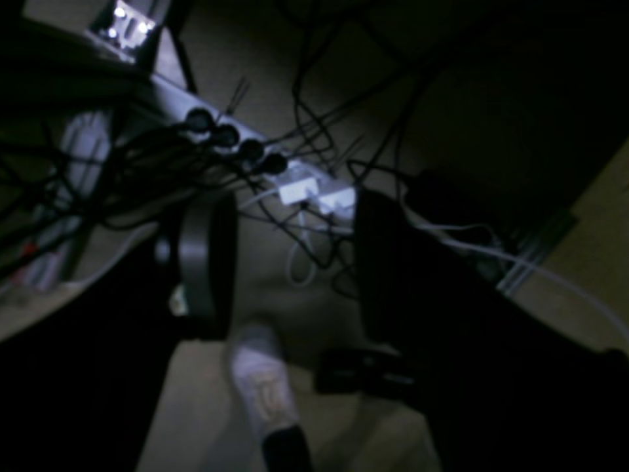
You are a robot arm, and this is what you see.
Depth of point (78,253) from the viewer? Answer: 55.3 centimeters
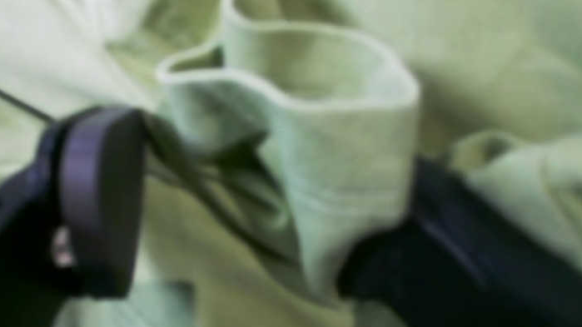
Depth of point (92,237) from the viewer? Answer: 8.1 centimeters
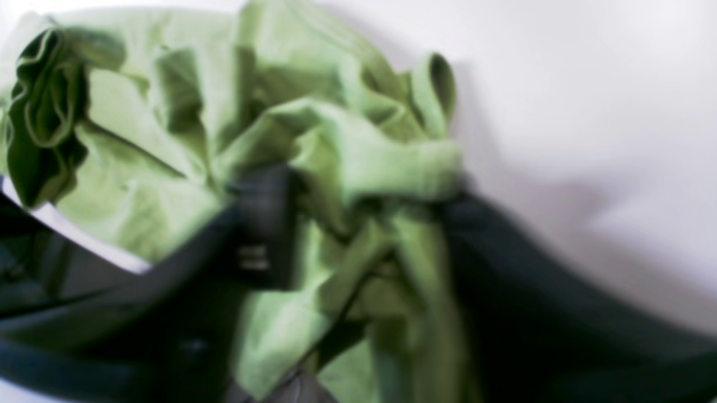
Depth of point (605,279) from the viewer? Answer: 9.9 centimeters
